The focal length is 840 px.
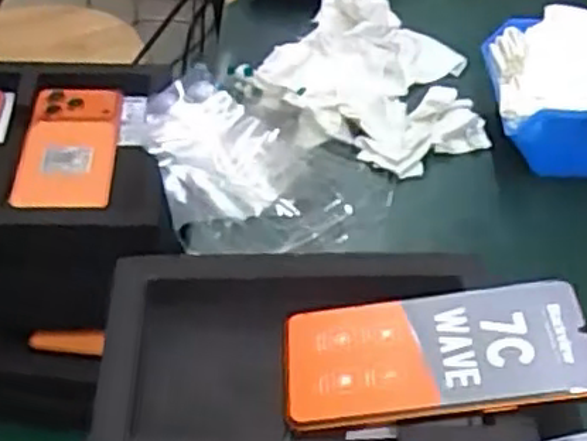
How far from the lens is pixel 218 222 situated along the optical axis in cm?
56.1

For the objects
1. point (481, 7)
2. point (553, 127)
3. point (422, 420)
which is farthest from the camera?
point (481, 7)

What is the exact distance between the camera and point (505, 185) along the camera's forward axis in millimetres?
603

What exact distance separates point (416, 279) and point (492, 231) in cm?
11.0

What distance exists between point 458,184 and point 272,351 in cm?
20.8

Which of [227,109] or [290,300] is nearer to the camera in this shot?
[290,300]

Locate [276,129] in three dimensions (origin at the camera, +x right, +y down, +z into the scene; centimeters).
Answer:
(-1.3, -6.8, 61.7)

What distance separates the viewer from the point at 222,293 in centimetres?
48.5

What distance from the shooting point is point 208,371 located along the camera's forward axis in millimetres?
460

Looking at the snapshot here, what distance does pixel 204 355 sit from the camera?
0.465 metres

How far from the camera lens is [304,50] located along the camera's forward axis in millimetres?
679

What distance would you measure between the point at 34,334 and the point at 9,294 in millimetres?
56

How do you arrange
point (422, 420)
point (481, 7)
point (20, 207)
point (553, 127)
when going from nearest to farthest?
point (422, 420), point (553, 127), point (20, 207), point (481, 7)

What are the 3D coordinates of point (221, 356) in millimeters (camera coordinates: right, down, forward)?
(-40, 75, 466)

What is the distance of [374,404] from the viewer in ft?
1.422

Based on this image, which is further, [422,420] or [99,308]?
[99,308]

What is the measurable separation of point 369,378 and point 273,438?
2.32 inches

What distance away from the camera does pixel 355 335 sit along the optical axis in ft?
1.526

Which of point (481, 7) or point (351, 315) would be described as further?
point (481, 7)

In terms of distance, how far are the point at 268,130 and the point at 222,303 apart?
0.174 metres

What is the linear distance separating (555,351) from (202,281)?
19.7cm

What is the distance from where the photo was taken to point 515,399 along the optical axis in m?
0.422

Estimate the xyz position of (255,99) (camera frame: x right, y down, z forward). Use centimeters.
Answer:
(-3.0, -9.5, 65.1)
